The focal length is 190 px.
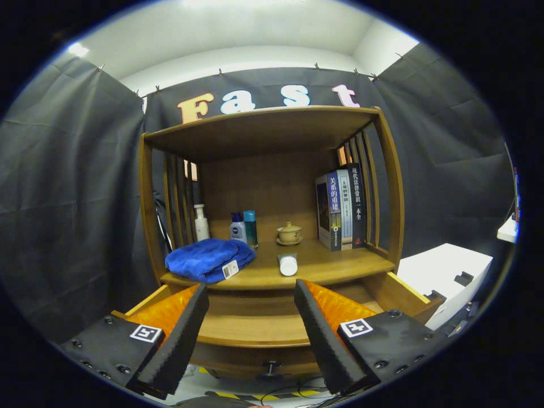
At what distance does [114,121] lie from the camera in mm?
802

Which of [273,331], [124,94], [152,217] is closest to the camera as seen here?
[273,331]

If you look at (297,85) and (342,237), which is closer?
(342,237)

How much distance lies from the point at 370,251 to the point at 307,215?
31.0 centimetres

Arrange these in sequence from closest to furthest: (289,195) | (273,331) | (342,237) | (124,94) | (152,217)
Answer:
(273,331), (152,217), (342,237), (289,195), (124,94)

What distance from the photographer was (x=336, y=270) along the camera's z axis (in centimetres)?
38.0

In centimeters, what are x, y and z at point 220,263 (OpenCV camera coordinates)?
(-10.9, 14.5, 36.7)

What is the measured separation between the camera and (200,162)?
2.255 ft

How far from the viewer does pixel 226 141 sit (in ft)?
1.667

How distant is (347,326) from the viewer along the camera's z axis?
67 millimetres

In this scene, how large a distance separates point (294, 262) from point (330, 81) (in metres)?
1.581

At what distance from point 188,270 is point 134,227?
88.3 centimetres

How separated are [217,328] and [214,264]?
0.184 meters

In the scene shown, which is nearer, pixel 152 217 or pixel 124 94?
pixel 152 217

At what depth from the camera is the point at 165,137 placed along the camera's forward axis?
1.300 ft

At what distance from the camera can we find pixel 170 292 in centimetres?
35.6

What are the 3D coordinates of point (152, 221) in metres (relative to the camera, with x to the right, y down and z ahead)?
(-0.283, 0.045, 0.373)

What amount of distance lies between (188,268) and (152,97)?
1.836 meters

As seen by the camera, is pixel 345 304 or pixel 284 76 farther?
pixel 284 76

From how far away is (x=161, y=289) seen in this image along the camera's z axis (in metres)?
0.334

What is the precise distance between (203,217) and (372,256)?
0.554 m

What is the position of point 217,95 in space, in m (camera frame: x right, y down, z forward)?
(-0.391, -0.981, 1.167)

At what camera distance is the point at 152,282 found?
3.067 feet
